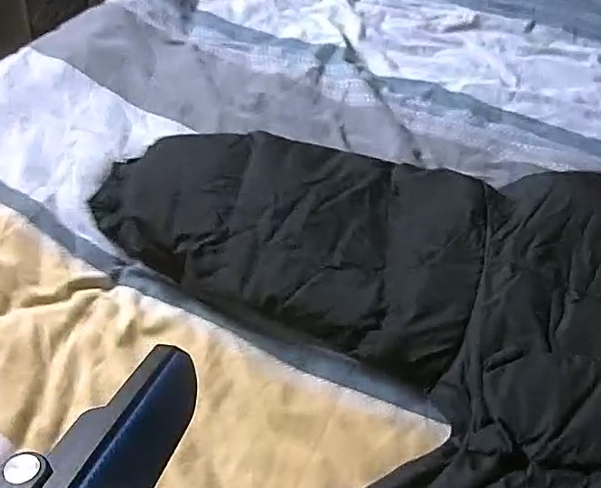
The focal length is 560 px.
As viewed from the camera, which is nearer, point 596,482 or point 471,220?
point 596,482

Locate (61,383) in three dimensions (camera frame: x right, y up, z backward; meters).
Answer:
(-0.198, -0.114, -0.415)

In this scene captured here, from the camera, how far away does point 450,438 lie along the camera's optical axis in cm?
37.4

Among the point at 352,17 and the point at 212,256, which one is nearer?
the point at 212,256

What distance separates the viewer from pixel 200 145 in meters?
0.519

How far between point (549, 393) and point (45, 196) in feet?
1.609

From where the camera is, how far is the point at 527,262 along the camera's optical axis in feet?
1.489

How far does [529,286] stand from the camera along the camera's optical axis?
430 millimetres

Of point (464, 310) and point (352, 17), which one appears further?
point (352, 17)

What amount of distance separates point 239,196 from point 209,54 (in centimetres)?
32.9

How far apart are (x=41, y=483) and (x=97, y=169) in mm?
527

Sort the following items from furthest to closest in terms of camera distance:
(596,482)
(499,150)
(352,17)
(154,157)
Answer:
(352,17), (499,150), (154,157), (596,482)

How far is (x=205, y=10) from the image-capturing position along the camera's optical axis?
820 mm

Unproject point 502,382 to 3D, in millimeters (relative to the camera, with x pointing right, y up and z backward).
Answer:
(138, -101, -365)

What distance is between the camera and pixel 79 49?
672mm

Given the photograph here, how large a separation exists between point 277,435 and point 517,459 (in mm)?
170

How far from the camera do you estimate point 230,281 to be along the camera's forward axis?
442 mm

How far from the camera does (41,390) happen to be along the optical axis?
0.407 m

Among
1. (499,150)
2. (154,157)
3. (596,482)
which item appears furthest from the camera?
(499,150)

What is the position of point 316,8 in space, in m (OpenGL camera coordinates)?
(0.015, 0.378, -0.845)

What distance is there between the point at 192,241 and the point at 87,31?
43.2 centimetres

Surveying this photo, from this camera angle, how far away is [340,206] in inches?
19.24

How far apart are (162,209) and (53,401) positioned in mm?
188
